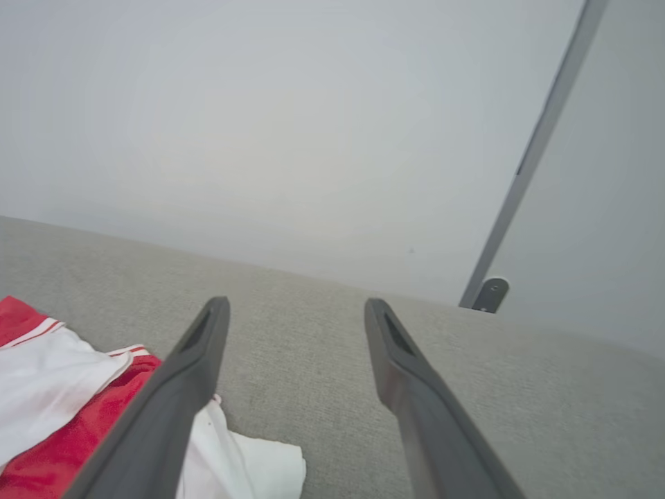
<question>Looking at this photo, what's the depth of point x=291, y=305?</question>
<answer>35.3 centimeters, roughly.</answer>
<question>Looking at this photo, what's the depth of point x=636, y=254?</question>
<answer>55.5 centimeters, roughly.</answer>
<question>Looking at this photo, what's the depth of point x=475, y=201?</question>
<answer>51.1 centimeters, roughly.</answer>
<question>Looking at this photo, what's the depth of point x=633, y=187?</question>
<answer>50.9 centimeters, roughly.</answer>
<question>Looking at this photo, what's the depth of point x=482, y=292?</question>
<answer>66.0 centimeters, roughly.</answer>
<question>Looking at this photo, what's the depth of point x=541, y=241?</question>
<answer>57.8 centimeters, roughly.</answer>
